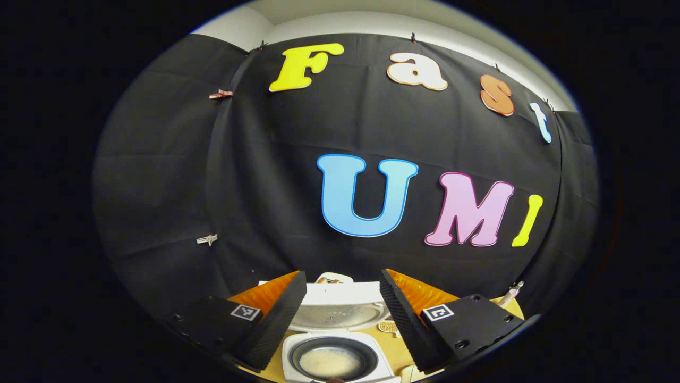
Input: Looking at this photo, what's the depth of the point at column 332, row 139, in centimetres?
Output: about 54.3 cm
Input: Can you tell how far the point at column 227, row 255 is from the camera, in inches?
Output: about 24.4 in
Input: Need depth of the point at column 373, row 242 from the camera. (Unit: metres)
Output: about 0.554 m
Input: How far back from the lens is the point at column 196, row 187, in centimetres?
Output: about 50.3 cm
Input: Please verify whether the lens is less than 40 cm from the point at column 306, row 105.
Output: no
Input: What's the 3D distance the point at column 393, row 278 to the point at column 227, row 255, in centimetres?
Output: about 80.4 cm
